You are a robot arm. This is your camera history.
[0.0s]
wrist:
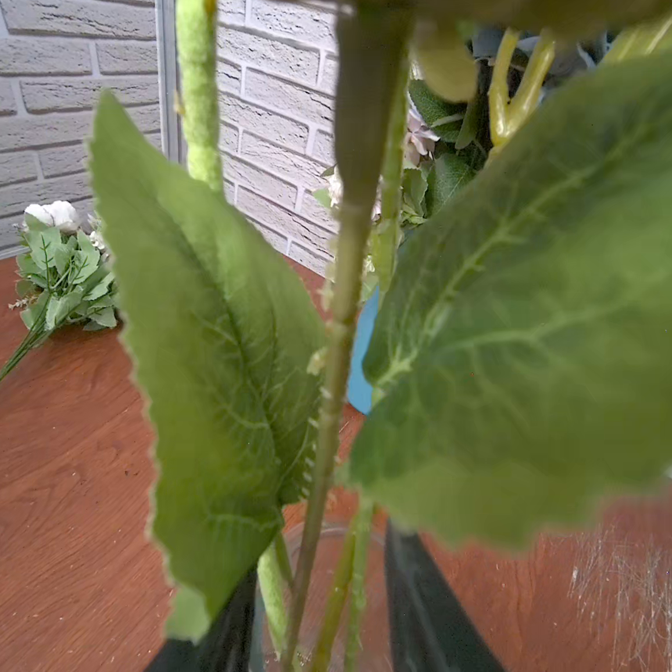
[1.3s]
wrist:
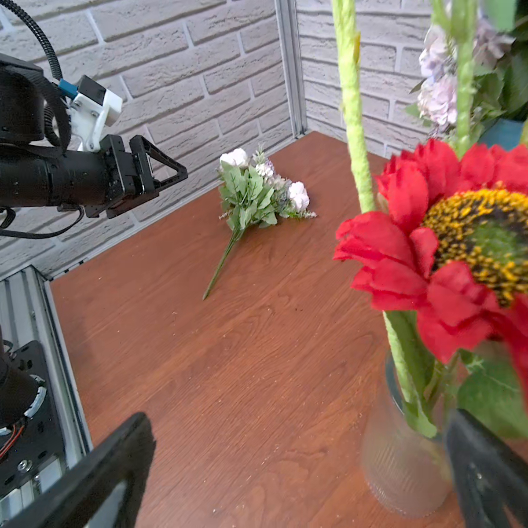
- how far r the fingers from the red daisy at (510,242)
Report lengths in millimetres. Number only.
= 83
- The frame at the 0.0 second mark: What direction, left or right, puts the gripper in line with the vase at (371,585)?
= right
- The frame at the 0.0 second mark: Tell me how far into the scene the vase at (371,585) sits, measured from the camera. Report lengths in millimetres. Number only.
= 74
